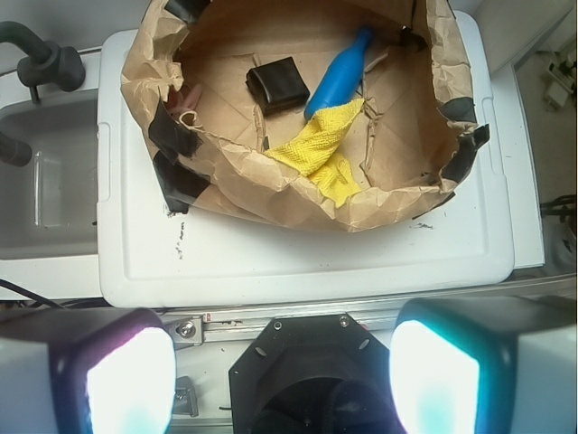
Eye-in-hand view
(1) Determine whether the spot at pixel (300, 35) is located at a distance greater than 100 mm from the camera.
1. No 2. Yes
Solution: 2. Yes
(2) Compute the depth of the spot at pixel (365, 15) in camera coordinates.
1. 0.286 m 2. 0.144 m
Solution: 1. 0.286 m
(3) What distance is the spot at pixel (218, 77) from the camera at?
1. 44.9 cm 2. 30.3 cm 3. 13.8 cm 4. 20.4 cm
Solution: 2. 30.3 cm
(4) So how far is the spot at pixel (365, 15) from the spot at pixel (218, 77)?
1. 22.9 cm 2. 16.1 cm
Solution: 2. 16.1 cm
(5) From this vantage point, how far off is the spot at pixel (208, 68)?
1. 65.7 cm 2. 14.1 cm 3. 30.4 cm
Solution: 3. 30.4 cm
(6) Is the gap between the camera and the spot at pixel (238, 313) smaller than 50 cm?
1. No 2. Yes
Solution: 2. Yes
